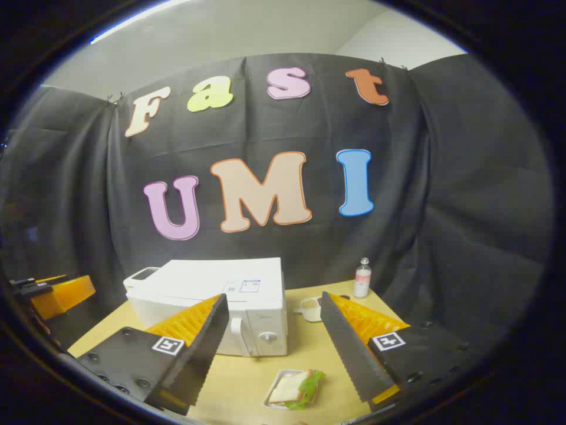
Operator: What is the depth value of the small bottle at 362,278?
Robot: Around 627mm
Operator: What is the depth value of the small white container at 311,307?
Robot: Around 620mm
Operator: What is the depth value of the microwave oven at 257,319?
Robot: Around 345mm
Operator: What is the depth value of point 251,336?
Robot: Around 354mm
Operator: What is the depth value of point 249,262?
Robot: Around 572mm
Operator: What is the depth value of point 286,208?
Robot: Around 706mm
